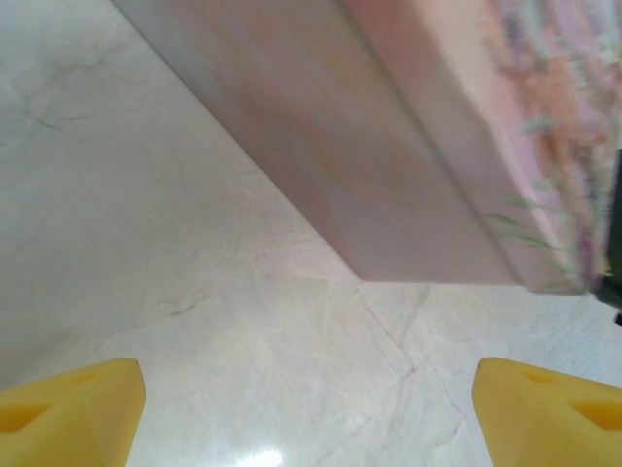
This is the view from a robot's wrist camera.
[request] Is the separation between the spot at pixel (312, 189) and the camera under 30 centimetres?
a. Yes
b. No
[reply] a
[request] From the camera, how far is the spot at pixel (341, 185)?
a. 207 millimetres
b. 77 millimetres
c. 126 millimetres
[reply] c
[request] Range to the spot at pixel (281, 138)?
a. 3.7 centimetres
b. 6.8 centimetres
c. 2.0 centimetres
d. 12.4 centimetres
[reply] d
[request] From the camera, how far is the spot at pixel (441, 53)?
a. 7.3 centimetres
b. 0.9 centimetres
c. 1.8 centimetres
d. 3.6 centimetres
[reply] a
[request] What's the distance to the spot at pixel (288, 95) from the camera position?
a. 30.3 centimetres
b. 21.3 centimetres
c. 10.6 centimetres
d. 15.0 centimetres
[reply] c
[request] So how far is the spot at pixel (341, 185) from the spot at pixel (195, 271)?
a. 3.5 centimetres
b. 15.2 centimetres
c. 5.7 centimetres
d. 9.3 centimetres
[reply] c
